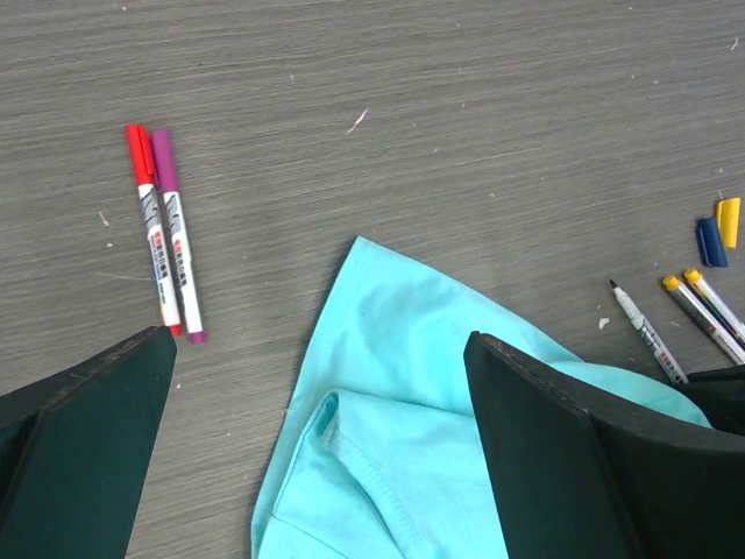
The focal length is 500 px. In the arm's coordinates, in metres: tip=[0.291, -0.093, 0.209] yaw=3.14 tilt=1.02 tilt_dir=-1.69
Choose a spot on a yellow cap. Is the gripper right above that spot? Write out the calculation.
Yellow cap: at (726, 209)
Going straight down, the gripper lands at: (267, 346)
Error right in the picture ~ 0.366 m
Error up in the picture ~ 0.111 m
Picture right, in the arm's axes = (cos(yaw), sin(yaw)) = (cos(3.14), sin(3.14)) = (-1.000, 0.002)
Picture up, in the arm's axes = (-sin(yaw), cos(yaw)) = (-0.002, -1.000)
Move = error right * picture right + error up * picture up = 0.366 * (-1.000, 0.002) + 0.111 * (-0.002, -1.000) = (-0.366, -0.110) m
New position = tip + move = (0.291, -0.093) + (-0.366, -0.110) = (-0.075, -0.203) m
Distance to move = sqrt((-0.366)**2 + (-0.110)**2) = 0.382 m
Lined up (within 0.02 m)? 0.382 >= 0.02, so no
